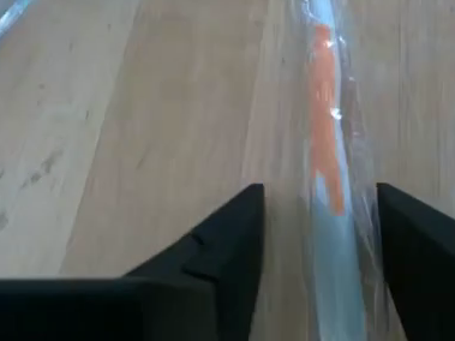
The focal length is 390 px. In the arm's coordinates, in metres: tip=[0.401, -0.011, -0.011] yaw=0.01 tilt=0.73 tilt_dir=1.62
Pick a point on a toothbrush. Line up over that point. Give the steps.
Toothbrush: pixel (340, 310)
Spot straight below the gripper: (316, 196)
Gap right in the picture: about 0.004 m
Gap up in the picture: about -0.029 m
Picture right, in the arm's axes = (cos(yaw), sin(yaw)) = (cos(0.01), sin(0.01)) = (1.000, 0.010)
Picture up, in the arm's axes = (-sin(yaw), cos(yaw)) = (-0.010, 1.000)
Move = gap right * picture right + gap up * picture up = 0.004 * (1.000, 0.010) + (-0.029) * (-0.010, 1.000) = (0.004, -0.029) m
Goal = tip + move = (0.401, -0.011) + (0.004, -0.029) = (0.405, -0.040) m
Distance to move = sqrt(0.004^2 + (-0.029)^2) = 0.029 m
Lined up before the move (within 0.02 m)? 0.029 >= 0.02, so no
